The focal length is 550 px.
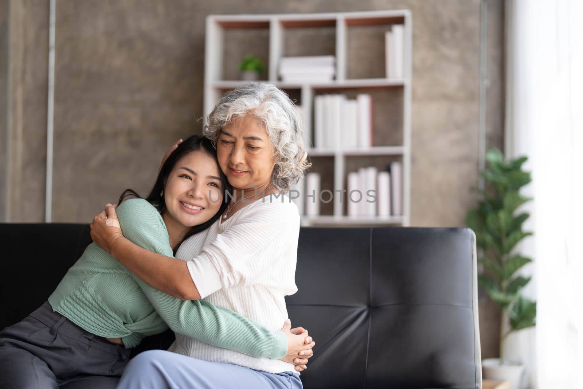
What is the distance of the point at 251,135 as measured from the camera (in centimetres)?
165

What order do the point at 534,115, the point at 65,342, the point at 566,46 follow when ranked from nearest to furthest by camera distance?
the point at 65,342, the point at 566,46, the point at 534,115

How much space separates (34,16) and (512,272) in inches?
148

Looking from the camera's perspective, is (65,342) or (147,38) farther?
(147,38)

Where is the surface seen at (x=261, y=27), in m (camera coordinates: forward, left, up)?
(3.77, 0.21, 1.14)

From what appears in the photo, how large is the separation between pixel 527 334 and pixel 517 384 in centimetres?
29

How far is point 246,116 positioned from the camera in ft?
5.43

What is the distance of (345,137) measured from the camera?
3.43 meters

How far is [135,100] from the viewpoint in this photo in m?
3.96

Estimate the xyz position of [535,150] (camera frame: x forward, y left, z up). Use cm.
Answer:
(293, -129, 24)

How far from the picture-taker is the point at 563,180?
2428mm

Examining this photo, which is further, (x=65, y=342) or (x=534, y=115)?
(x=534, y=115)

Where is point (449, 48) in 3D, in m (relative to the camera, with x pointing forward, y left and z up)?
(3.63, -1.04, 0.96)

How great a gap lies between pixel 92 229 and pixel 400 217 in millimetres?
2098

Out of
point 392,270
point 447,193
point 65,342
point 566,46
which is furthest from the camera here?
point 447,193

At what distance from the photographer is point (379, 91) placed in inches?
145

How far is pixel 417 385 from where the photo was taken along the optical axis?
1717 millimetres

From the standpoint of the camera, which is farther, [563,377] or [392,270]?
[563,377]

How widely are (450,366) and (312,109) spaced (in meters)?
2.20

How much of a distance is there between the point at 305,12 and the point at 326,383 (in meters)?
2.72

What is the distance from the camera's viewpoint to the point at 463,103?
3611 mm

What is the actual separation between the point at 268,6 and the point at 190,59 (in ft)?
2.14

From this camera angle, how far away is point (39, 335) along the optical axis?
1554 mm
